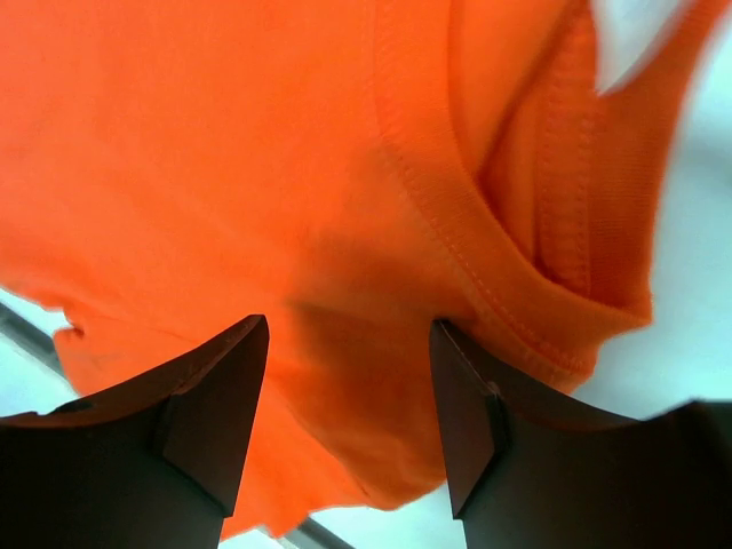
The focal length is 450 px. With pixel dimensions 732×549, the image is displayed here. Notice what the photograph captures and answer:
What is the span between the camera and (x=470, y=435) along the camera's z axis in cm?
9.4

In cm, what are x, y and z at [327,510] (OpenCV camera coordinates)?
(-2.0, 12.1, 23.5)

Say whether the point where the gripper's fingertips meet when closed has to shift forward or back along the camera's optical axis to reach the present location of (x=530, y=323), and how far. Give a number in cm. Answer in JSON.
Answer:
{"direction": "back", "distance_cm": 2.3}

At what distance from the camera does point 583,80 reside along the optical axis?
10.1 centimetres

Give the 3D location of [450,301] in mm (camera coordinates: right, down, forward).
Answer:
(26, 6, 137)

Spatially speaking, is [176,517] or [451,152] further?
[451,152]

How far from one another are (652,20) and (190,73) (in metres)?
0.124

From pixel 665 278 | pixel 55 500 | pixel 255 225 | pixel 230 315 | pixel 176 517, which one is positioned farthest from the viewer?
pixel 230 315

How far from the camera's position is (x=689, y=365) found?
12.0 cm

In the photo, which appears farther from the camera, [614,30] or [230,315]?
[230,315]

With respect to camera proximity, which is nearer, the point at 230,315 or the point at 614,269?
the point at 614,269

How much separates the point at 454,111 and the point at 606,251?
53 mm

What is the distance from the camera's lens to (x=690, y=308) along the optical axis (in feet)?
0.372

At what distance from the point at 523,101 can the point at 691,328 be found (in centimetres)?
7.3

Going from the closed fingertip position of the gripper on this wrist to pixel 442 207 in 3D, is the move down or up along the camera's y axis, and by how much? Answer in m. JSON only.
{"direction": "up", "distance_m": 0.037}

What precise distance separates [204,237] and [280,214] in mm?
36

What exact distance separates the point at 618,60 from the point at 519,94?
2.2 centimetres

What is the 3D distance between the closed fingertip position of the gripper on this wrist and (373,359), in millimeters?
20

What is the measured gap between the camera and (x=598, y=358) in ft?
0.429

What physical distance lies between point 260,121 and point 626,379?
0.134m

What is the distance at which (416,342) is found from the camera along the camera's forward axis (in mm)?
153

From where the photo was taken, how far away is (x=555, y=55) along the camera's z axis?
10.2 cm

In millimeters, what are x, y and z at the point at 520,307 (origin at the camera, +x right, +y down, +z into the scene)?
(44, 7, 126)

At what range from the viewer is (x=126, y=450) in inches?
2.49

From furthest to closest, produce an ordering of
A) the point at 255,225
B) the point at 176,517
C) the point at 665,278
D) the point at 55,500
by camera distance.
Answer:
the point at 255,225, the point at 665,278, the point at 176,517, the point at 55,500

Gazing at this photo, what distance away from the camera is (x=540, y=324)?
0.410ft

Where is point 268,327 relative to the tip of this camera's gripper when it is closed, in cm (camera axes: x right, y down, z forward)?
(-2.8, 0.0, 0.8)
